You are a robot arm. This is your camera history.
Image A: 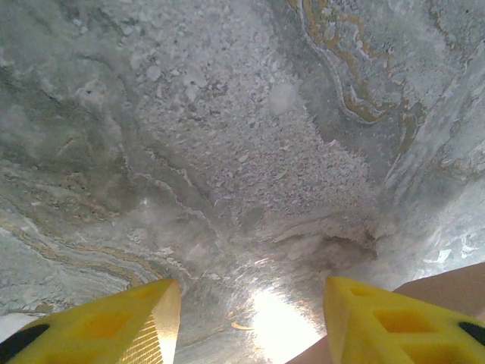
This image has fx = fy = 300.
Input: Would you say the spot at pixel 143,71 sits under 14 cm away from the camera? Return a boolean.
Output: true
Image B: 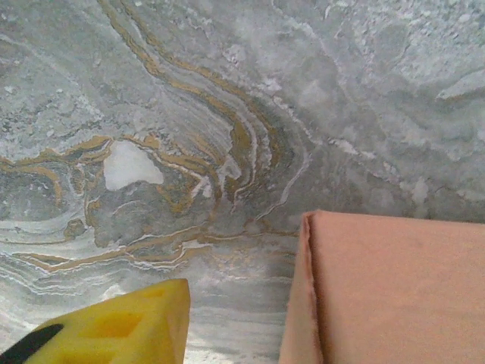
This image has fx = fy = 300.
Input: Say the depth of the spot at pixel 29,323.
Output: 12.3 cm
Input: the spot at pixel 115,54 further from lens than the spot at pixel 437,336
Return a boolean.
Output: true
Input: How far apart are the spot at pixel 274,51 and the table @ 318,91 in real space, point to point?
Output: 1.9 cm
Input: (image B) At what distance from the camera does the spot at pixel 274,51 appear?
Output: 9.6 cm
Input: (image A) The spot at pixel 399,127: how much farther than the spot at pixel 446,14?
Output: 2.5 cm
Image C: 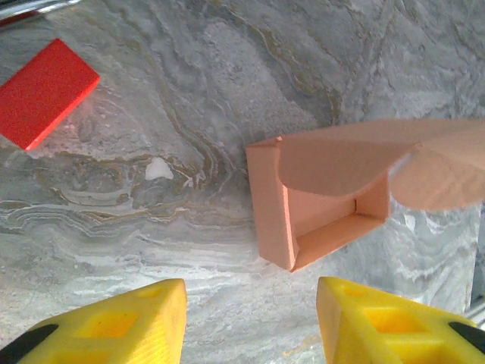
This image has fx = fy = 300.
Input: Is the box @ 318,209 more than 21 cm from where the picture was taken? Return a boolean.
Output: true
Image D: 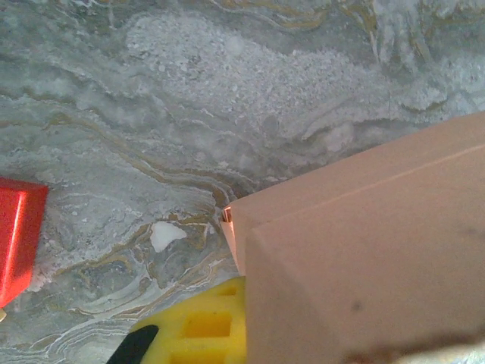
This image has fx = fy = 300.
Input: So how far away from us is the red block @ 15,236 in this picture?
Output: 14.4 cm
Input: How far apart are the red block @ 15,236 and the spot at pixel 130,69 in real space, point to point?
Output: 10.8 cm
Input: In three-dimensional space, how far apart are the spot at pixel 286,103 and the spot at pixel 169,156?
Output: 8.3 cm
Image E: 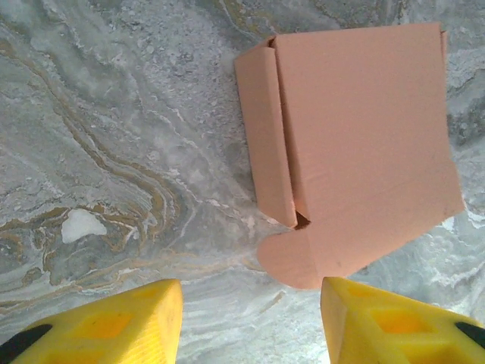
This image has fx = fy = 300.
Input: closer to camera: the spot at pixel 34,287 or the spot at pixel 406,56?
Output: the spot at pixel 34,287
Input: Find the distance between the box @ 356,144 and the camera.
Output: 18.0 cm
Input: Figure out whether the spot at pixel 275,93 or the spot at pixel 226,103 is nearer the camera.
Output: the spot at pixel 275,93
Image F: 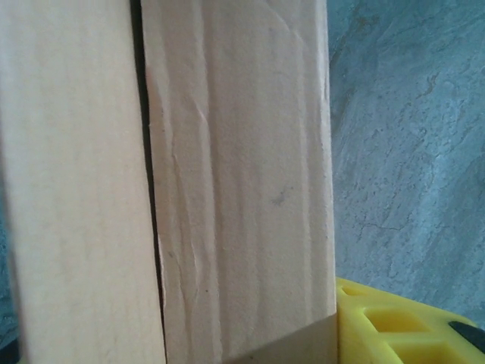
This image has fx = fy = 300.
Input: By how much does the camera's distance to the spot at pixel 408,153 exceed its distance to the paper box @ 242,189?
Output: 9.8 cm
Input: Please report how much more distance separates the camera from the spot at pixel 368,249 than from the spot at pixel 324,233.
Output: 10.2 cm
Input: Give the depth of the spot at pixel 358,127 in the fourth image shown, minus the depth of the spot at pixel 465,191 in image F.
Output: 5.4 cm
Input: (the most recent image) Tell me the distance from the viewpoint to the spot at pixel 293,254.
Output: 6.2 cm
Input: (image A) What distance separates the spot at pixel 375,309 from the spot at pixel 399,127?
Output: 11.8 cm
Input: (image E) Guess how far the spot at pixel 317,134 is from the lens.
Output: 16.6 cm
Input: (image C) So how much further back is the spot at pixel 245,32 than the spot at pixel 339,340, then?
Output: 18.3 cm
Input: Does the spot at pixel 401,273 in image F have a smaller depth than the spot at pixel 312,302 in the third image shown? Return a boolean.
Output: true
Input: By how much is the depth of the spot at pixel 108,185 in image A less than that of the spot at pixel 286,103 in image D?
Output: 10.2 cm
